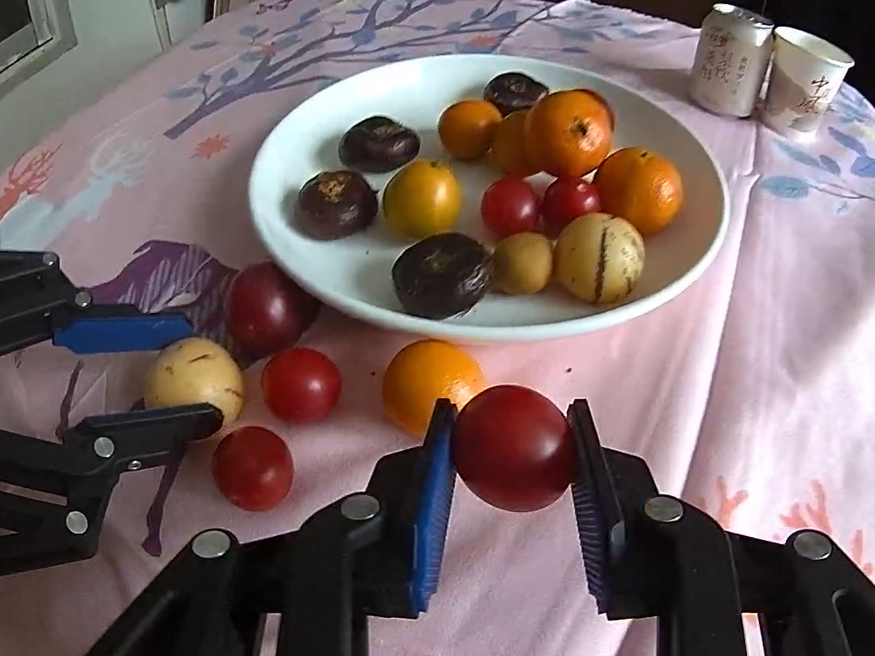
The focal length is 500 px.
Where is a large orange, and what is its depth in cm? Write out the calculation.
Position in the image: (638, 183)
Opposite edges: (601, 164), (678, 211)
Apparent size = sqrt((678 - 601)^2 + (211 - 164)^2) = 90 px
Real size ≈ 4.5 cm
Distance = focal length * real size / apparent size = 500 * 4.5 / 90 = 25.0 cm
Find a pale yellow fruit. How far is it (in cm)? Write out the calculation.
Position in the image: (598, 250)
Opposite edges: (555, 245), (642, 271)
Apparent size = sqrt((642 - 555)^2 + (271 - 245)^2) = 91 px
Real size ≈ 3.9 cm
Distance = focal length * real size / apparent size = 500 * 3.9 / 91 = 21.4 cm
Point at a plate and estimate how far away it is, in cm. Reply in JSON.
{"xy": [349, 275], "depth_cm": 22.0}
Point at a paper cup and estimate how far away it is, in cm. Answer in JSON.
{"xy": [809, 70], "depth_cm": 32.1}
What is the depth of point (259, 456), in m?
0.149
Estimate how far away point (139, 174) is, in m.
0.291
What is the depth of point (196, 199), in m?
0.272
